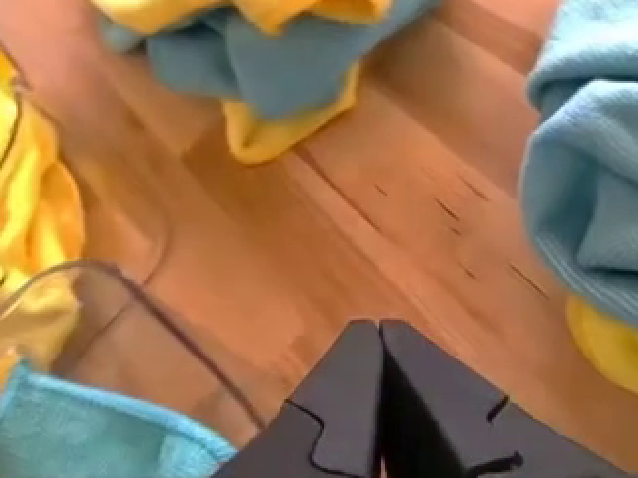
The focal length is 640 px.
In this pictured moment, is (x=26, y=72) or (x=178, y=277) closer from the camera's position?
(x=178, y=277)

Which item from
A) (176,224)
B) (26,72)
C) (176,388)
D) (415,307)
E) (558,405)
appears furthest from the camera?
(26,72)

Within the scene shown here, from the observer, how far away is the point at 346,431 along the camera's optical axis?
0.07m

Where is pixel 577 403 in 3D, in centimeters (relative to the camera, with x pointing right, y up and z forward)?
(8.9, -5.7, 21.8)

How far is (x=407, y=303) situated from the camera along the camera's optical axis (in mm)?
254

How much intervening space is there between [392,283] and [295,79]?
3.69 inches

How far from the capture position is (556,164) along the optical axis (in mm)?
210

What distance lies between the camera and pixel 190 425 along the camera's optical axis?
0.18 meters

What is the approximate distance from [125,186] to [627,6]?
9.59 inches

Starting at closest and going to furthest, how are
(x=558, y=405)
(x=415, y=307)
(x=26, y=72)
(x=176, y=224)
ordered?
(x=558, y=405), (x=415, y=307), (x=176, y=224), (x=26, y=72)

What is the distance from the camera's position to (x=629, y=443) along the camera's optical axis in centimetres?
20.8

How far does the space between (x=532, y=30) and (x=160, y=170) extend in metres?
0.19

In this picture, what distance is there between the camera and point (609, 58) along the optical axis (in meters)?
0.20

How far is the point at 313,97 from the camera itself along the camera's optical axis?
277mm

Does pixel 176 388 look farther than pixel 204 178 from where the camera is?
No

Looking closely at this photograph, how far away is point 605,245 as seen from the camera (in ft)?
0.65

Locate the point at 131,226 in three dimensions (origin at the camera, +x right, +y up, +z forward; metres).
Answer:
(-0.095, 0.006, 0.323)

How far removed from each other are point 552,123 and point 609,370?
0.08 m

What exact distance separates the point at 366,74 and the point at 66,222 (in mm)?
166

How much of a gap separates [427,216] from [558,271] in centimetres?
6.7

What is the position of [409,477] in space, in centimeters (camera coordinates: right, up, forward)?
(1.2, -3.1, 8.2)

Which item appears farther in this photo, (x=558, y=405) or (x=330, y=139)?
(x=330, y=139)

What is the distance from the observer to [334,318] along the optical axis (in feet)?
0.86
